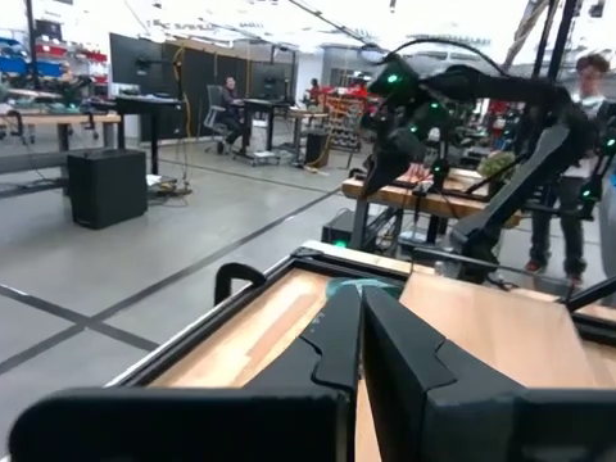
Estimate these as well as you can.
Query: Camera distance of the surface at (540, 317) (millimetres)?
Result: Around 484 millimetres.
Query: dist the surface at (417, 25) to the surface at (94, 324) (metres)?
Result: Around 4.817 metres.
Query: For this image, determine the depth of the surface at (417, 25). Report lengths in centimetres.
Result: Around 504.5 centimetres.
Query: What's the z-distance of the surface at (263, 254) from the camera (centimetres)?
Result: Around 332.9 centimetres.
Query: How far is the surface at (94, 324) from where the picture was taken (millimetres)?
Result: Around 2244 millimetres.
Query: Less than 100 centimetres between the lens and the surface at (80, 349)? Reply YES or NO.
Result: NO.
